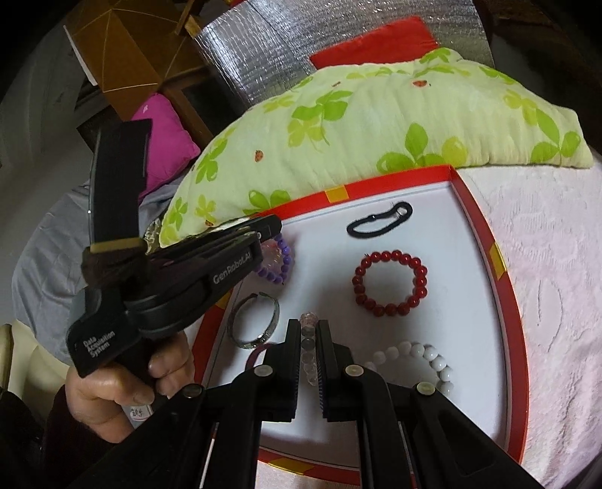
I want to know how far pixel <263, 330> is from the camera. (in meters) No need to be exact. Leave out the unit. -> 0.21
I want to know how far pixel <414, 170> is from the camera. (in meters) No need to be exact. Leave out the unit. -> 0.21
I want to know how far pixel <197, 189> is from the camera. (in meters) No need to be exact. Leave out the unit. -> 0.39
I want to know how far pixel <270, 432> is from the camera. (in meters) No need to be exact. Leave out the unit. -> 0.14
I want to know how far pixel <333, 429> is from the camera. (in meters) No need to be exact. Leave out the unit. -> 0.13
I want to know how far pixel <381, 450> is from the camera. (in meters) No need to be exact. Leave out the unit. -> 0.04
